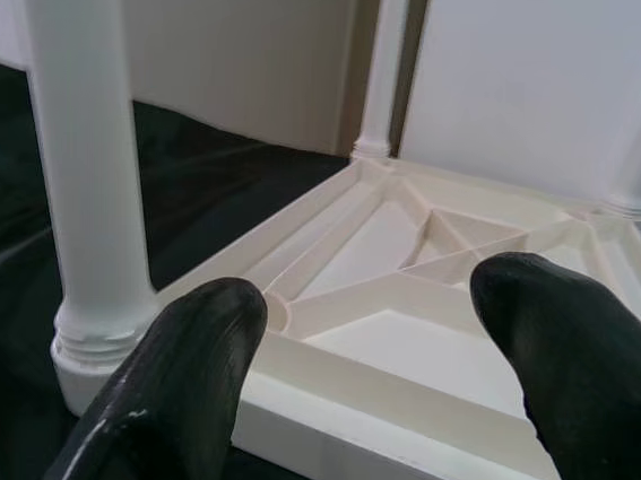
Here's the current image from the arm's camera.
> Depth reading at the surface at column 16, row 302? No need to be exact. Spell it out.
three hundred thirty millimetres
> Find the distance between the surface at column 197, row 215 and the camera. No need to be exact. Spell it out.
four hundred ninety-five millimetres
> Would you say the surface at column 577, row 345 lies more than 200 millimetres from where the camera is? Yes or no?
no
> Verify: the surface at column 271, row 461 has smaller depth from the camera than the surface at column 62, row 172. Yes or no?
no
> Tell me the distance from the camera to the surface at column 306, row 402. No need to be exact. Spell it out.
two hundred fifteen millimetres
